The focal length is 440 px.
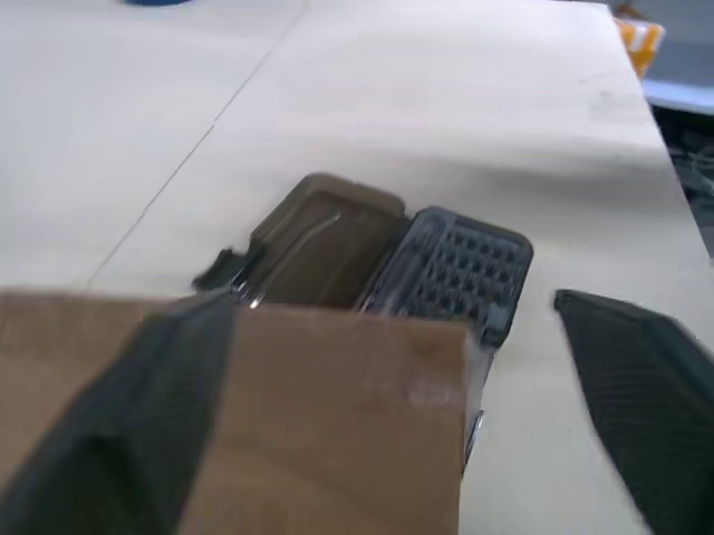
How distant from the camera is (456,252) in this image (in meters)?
0.27

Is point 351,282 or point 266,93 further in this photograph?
point 266,93

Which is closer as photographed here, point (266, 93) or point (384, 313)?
point (384, 313)

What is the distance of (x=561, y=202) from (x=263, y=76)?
1.011 feet

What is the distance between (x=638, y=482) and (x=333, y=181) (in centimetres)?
27.2

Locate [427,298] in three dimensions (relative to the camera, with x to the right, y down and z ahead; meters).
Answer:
(0.040, 0.016, 0.250)

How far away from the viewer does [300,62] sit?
18.01 inches

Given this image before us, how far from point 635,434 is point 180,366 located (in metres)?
0.07

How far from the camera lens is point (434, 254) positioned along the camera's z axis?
27.0 centimetres

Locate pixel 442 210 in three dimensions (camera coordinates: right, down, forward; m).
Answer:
(0.056, -0.039, 0.291)

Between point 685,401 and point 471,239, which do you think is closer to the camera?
point 685,401

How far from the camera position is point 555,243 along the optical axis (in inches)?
11.51

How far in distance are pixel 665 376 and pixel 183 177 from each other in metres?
0.34

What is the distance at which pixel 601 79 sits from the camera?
44.7 centimetres

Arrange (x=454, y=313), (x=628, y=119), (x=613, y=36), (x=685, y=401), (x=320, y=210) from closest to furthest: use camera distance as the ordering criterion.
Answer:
(x=685, y=401) < (x=454, y=313) < (x=320, y=210) < (x=628, y=119) < (x=613, y=36)

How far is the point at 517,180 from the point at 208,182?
23.6 cm

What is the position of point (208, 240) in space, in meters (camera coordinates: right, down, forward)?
(-0.100, -0.020, 0.296)

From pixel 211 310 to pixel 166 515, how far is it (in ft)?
0.11

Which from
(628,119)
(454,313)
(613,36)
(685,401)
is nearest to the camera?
(685,401)

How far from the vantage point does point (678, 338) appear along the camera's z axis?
0.227 feet

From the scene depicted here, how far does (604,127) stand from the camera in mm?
390

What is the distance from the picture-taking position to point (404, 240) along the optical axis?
0.28 metres

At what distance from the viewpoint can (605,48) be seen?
0.50m
